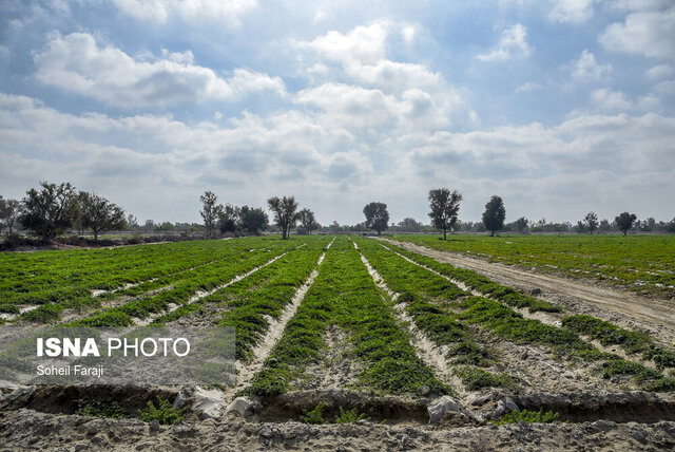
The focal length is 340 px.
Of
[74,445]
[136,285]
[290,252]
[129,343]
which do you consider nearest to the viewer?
[74,445]

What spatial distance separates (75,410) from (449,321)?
10094 mm

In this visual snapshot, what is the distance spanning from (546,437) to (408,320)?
7.59m

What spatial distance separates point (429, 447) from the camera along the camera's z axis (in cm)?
518

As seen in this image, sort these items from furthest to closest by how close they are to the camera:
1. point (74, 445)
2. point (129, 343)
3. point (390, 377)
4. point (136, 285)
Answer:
1. point (136, 285)
2. point (129, 343)
3. point (390, 377)
4. point (74, 445)

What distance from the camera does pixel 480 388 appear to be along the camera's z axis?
7.12m

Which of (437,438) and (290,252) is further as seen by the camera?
(290,252)

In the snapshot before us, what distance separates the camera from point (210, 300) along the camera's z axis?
15430mm

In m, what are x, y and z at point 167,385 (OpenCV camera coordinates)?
(-3.57, 3.34, 7.21)

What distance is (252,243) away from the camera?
7038 cm

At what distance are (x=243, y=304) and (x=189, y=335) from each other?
157 inches

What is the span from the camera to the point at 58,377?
751 cm

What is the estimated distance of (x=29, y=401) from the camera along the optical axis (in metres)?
6.65

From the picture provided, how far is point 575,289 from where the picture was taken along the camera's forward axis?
63.6 ft

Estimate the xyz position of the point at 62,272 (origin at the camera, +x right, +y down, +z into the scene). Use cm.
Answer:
(-1722, 294, 2159)

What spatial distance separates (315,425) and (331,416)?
717 millimetres

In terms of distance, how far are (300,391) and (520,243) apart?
246 ft

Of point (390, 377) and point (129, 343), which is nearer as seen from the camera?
point (390, 377)

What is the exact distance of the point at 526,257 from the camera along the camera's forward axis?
127ft

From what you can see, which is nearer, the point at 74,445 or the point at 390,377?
the point at 74,445

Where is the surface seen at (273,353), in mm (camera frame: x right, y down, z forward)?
(-1695, 3375, 9148)

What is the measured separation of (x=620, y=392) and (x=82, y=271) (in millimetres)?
26772

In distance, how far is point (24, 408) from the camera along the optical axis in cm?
630
